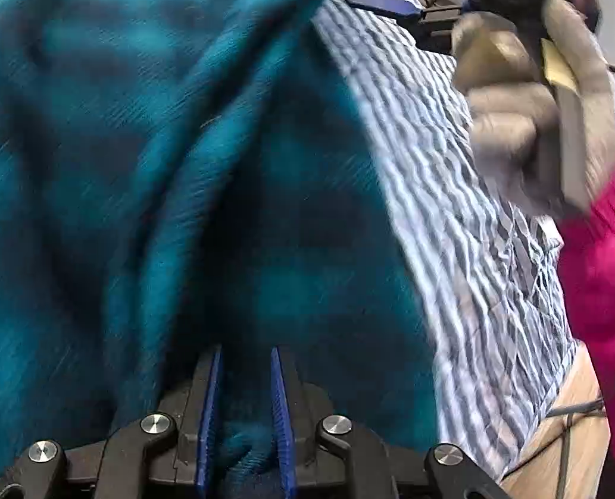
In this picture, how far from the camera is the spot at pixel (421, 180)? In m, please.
0.246 m
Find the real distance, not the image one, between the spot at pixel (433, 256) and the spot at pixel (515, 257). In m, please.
0.143 m
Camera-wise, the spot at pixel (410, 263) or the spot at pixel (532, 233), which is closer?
the spot at pixel (410, 263)
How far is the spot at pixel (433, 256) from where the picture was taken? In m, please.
0.226 m
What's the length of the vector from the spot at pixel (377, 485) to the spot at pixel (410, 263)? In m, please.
0.162 m
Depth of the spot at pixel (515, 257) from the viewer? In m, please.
0.308 m
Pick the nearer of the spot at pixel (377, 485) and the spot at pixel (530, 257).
the spot at pixel (377, 485)
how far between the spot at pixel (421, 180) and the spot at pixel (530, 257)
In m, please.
0.182 m
